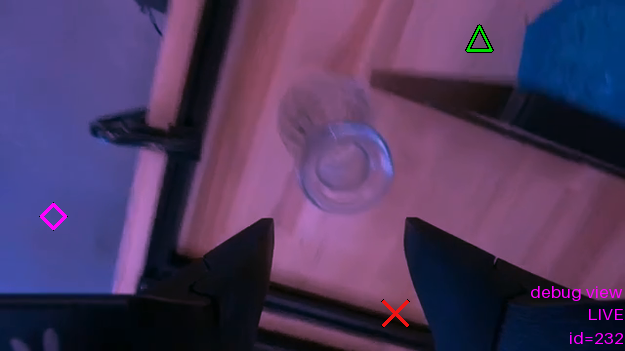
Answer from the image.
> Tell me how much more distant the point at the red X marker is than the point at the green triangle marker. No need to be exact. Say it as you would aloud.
one hundred nineteen millimetres
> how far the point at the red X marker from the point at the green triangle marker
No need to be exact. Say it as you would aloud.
two hundred fifty millimetres
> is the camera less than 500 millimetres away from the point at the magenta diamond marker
no
